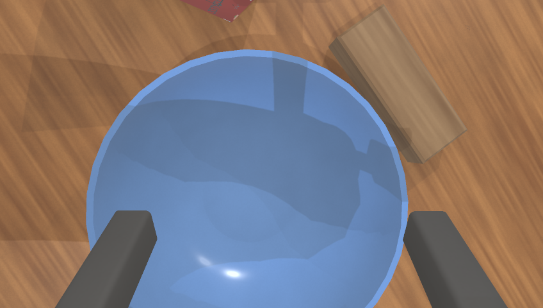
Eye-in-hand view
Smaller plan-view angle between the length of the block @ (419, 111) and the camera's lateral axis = 54 deg
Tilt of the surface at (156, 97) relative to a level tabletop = 79 deg
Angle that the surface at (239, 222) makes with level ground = 0 deg
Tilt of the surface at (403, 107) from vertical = 90 deg
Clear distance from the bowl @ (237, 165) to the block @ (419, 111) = 2.9 cm
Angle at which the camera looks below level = 85 deg
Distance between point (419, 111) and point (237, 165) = 11.2 cm
